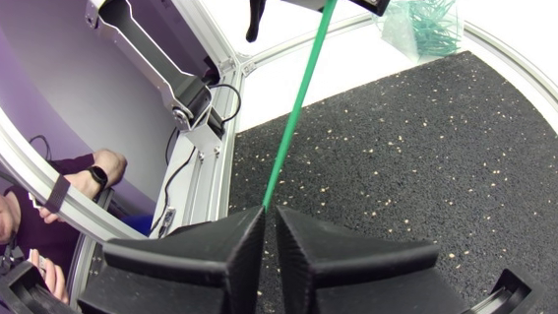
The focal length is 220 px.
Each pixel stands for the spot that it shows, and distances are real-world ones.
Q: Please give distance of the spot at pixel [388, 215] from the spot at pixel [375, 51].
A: Approximately 44.0 cm
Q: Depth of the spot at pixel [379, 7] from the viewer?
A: Approximately 11.9 cm
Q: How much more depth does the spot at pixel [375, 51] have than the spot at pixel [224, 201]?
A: Approximately 13.2 cm
